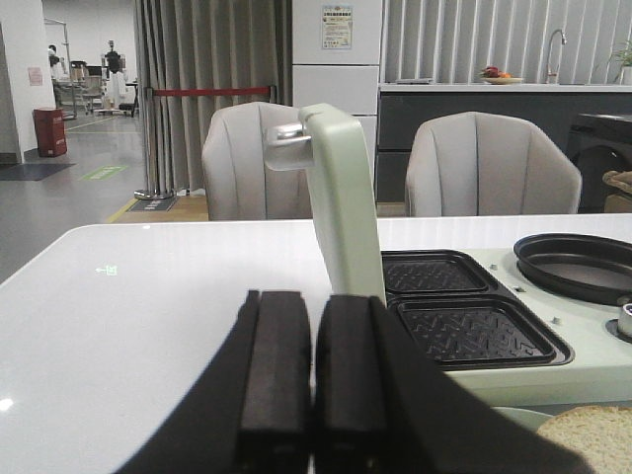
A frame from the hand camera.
Between the surface at <586, 317> and the surface at <612, 129>, the one lying at greater depth is the surface at <612, 129>.
In the comparison between the surface at <358, 300> and the surface at <455, 117>, the closer to the camera is the surface at <358, 300>.
The range from the camera to the surface at <315, 40> is 315.3 centimetres.
From the lens, the surface at <51, 355> is about 48.6 centimetres away.
Relative to the camera, the surface at <191, 357> sits at a depth of 48.2 centimetres.
The distance separating the surface at <455, 117> and the surface at <51, 355> is roughly 125.9 centimetres.
